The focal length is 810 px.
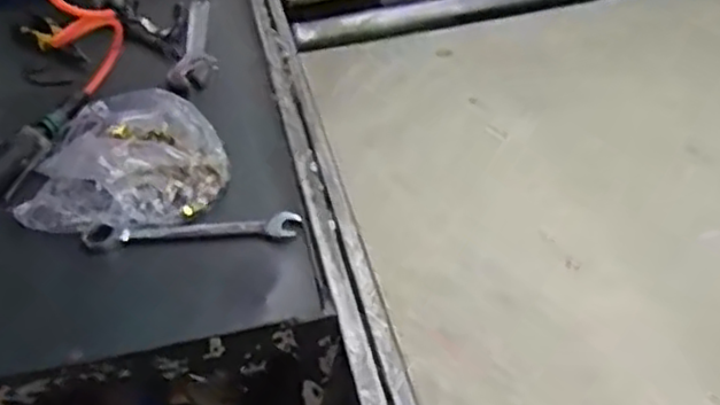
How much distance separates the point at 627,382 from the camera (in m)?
0.604

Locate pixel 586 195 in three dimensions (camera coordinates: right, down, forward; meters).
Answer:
(0.210, -0.006, 0.765)

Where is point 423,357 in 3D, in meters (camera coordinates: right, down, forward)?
(0.049, 0.120, 0.629)

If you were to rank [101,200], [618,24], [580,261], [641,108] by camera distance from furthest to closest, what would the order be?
[618,24], [641,108], [101,200], [580,261]

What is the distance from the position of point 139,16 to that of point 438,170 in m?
0.514

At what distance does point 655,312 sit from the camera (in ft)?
2.142

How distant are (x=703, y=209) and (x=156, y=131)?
538mm

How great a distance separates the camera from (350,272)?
0.714 meters

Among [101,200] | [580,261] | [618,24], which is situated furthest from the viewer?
[618,24]

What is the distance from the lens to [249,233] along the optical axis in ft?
2.427

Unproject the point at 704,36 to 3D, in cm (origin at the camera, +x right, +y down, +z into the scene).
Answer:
(40.4, -19.6, 97.5)

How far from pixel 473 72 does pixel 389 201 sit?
0.872ft

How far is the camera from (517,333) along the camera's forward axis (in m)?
0.645

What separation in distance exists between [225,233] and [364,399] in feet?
0.737

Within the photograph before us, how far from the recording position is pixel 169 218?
0.763 meters

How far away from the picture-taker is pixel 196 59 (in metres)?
0.985

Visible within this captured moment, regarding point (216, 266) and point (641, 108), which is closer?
point (216, 266)

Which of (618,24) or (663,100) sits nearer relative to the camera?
(663,100)

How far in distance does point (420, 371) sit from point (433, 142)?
30.6cm

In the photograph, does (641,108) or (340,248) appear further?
(641,108)

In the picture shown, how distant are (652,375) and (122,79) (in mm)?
701

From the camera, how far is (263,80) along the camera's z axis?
0.971 metres

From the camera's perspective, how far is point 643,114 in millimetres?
870
